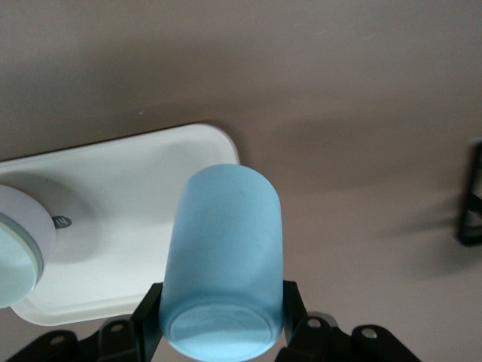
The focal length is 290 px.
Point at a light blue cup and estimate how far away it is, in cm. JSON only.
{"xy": [222, 256], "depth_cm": 13.6}
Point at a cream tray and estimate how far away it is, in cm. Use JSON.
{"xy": [127, 212], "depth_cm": 30.8}
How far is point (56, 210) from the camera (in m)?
0.30
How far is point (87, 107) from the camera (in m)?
0.26
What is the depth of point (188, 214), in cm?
16.8
